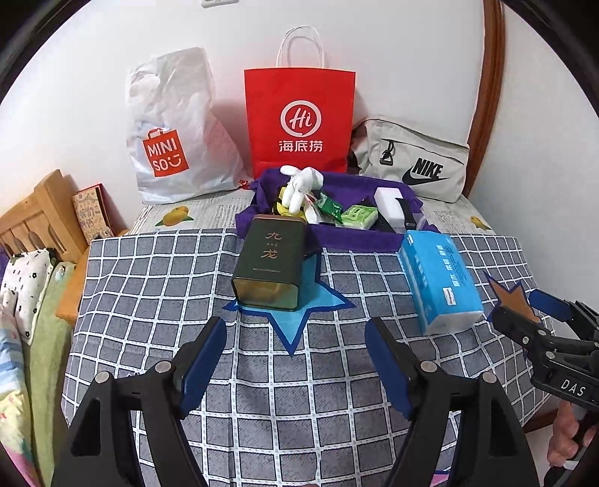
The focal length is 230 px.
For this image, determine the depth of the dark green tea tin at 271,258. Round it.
27cm
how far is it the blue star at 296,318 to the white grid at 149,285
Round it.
23cm
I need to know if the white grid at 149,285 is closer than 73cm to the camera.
yes
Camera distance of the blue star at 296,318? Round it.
29cm
